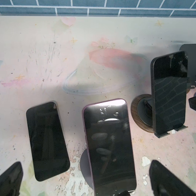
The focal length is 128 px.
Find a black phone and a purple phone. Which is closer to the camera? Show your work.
Black phone: at (47, 141), depth ≈ 28.3 cm
Purple phone: at (109, 145), depth ≈ 19.5 cm
Comparison: 19.5 < 28.3
Closer to the camera: purple phone
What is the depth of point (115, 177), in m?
0.201
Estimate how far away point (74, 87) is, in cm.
35.2
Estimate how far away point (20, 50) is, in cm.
40.2
